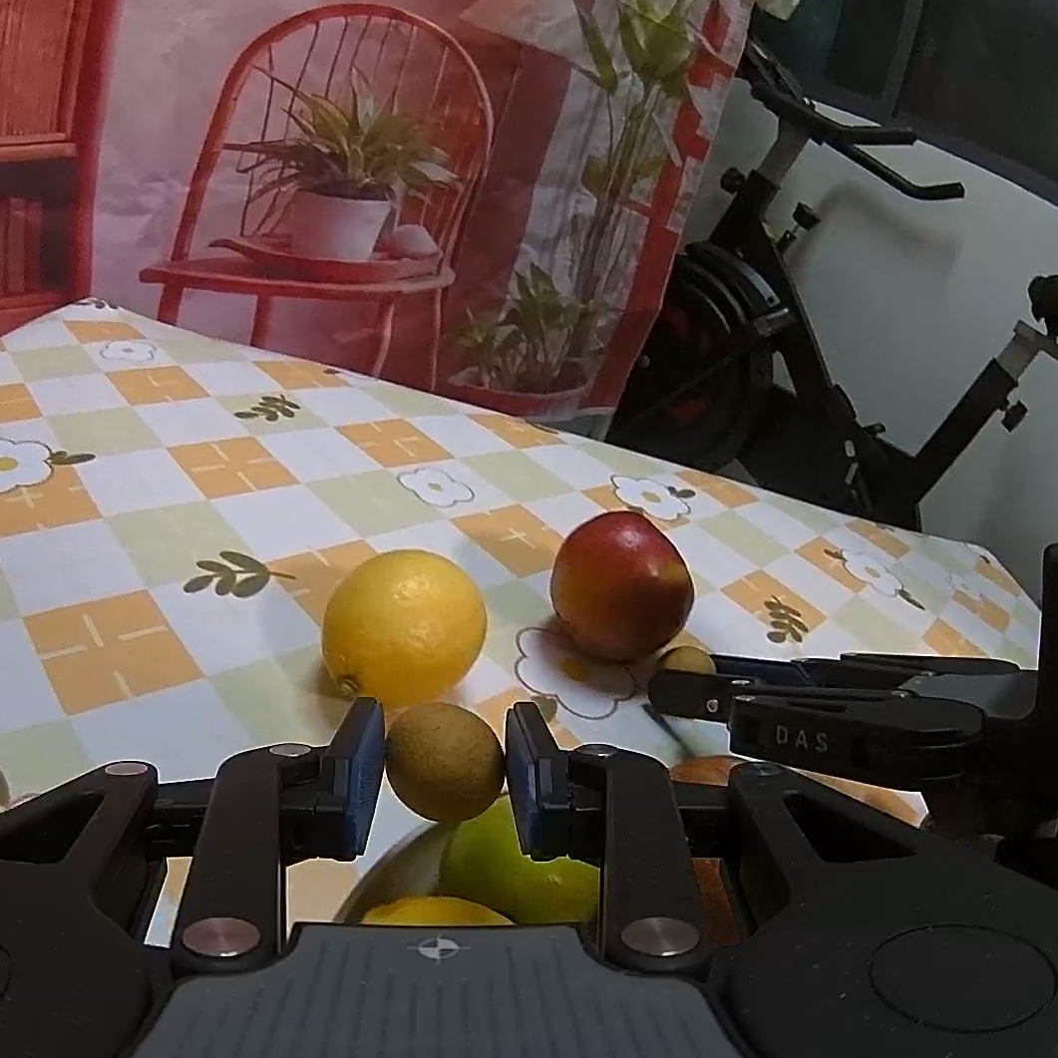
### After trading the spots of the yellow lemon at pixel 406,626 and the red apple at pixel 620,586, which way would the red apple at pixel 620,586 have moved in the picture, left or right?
left

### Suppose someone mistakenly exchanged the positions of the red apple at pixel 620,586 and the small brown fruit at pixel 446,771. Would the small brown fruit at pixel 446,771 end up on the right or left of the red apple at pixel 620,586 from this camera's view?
right

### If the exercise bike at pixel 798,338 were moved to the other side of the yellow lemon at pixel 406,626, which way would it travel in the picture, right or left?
left

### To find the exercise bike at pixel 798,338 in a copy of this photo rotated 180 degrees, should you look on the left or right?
left

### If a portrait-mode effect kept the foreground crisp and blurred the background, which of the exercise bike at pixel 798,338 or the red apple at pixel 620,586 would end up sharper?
the red apple

